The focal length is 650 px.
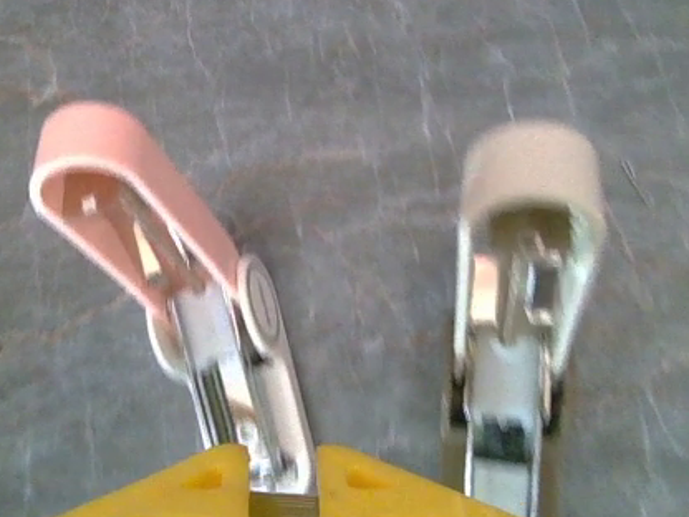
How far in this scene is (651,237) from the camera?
0.533ft

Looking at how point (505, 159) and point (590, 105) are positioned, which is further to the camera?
point (590, 105)

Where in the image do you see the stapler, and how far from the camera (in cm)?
[186,287], 15.9 cm

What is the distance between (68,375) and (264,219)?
75 millimetres

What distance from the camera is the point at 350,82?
17.7cm

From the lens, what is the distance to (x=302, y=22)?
0.180 m

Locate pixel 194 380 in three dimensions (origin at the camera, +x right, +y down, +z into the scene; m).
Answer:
(-0.038, 0.031, 0.162)

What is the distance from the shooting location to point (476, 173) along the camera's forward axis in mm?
108

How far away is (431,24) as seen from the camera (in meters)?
0.174

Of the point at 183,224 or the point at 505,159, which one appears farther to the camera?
the point at 183,224

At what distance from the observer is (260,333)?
0.512 ft

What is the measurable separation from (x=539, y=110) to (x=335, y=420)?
96 millimetres

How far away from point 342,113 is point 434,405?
0.265 ft

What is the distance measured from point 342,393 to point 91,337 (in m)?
0.076

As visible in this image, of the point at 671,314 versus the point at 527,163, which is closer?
the point at 527,163

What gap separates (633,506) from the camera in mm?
160

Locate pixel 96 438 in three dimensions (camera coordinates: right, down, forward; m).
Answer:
(-0.072, 0.052, 0.184)

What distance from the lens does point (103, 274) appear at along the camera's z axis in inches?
7.32
